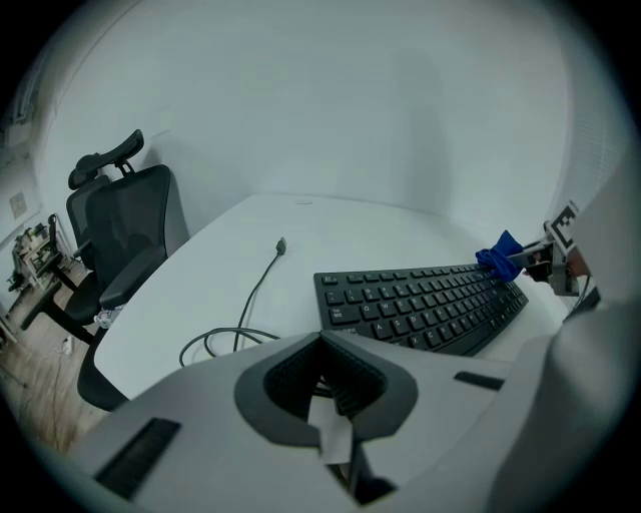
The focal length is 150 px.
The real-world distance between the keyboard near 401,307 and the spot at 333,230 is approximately twenty-one centimetres.
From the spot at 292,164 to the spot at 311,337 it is fifty-four centimetres.
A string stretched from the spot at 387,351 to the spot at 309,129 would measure fifty-eight centimetres.
